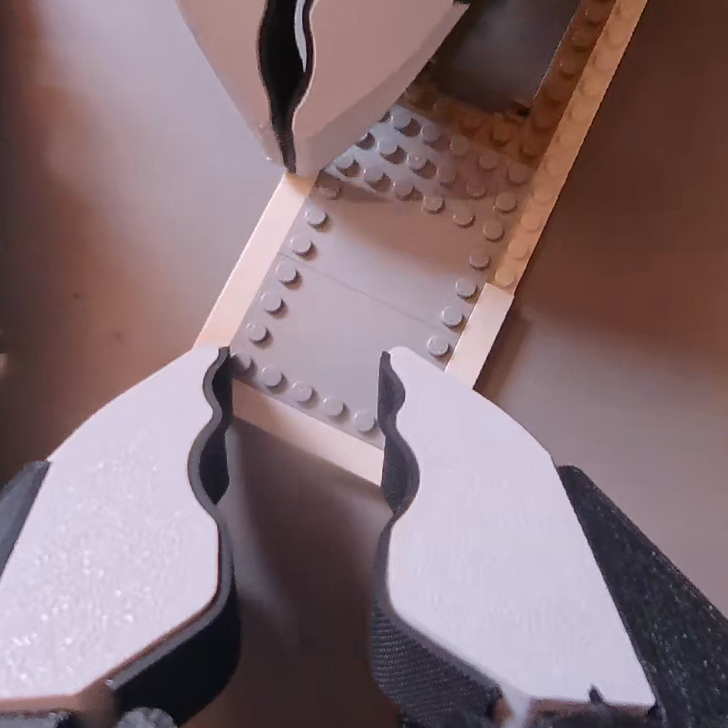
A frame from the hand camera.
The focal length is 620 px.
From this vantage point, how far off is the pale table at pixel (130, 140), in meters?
Depth: 0.16 m.
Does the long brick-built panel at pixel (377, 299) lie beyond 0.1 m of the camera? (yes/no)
yes
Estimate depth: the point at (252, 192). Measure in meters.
Its depth is about 0.16 m.
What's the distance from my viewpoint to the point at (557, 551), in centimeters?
Looks like 8 cm.
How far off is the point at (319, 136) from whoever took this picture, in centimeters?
It's roughly 14 cm from the lens.
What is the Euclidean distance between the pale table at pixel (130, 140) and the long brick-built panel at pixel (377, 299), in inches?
About 3 in, straight-line.
